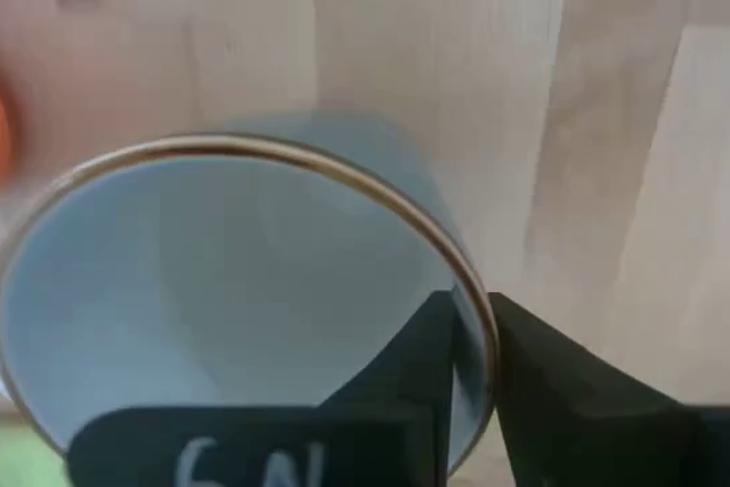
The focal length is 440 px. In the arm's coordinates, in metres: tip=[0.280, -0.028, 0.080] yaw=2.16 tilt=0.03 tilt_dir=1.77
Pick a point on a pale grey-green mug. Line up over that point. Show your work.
Pale grey-green mug: at (218, 298)
Spot straight below the gripper: (462, 318)
Offset right in the picture ≈ -0.082 m
Offset up in the picture ≈ -0.018 m (as if seen from straight overhead; perspective puts the point's pixel above the landing spot)
Picture right, in the arm's axes = (cos(yaw), sin(yaw)) = (cos(2.16), sin(2.16)) = (-0.556, 0.831)
Picture up, in the arm's axes = (-sin(yaw), cos(yaw)) = (-0.831, -0.556)
Move = offset right * picture right + offset up * picture up = -0.082 * (-0.556, 0.831) + (-0.018) * (-0.831, -0.556) = (0.061, -0.058) m
Goal = tip + move = (0.280, -0.028) + (0.061, -0.058) = (0.341, -0.086) m
Length of the move = sqrt(0.061^2 + (-0.058)^2) = 0.084 m
Lined up before the move (within 0.02 m)? 0.084 >= 0.02, so no
